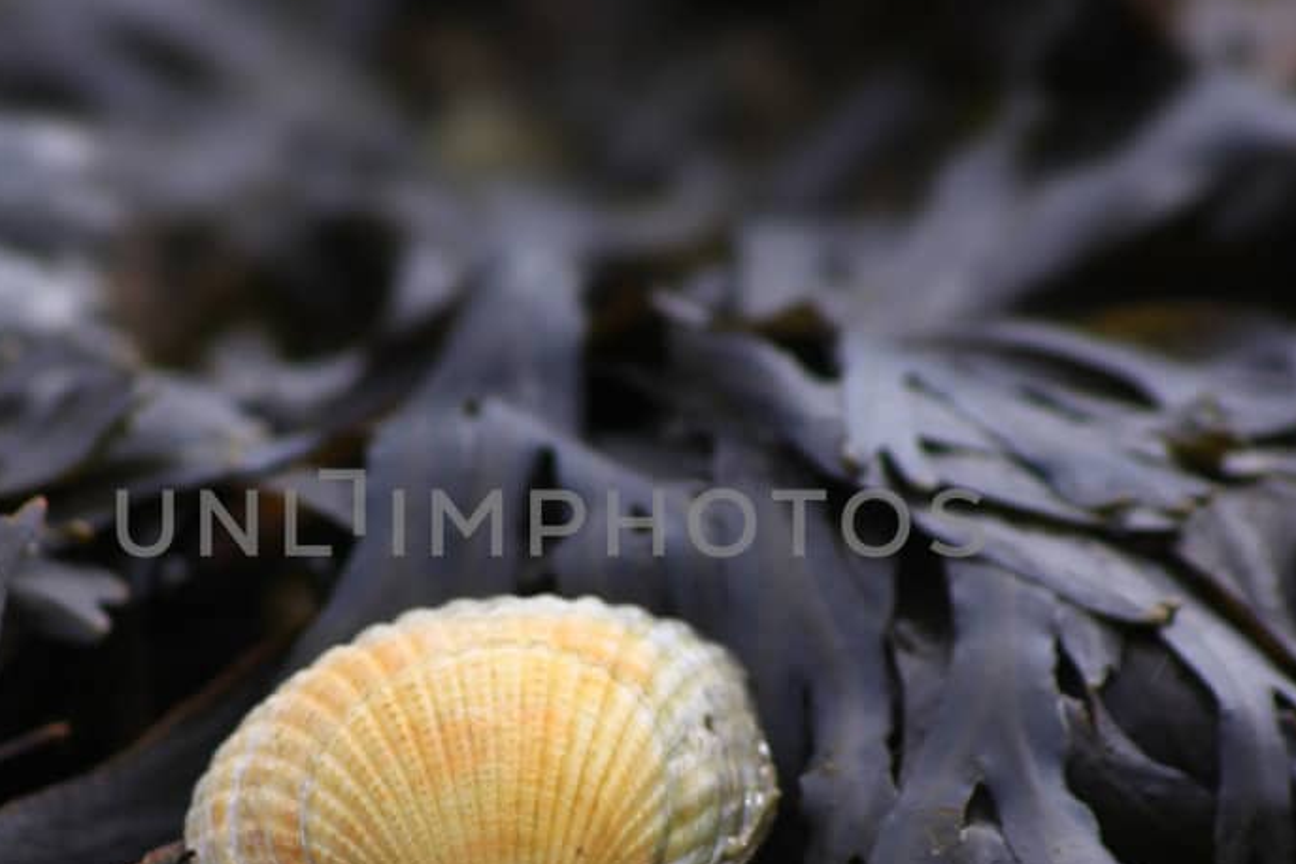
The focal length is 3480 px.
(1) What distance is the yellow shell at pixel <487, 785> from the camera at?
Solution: 21.9 cm
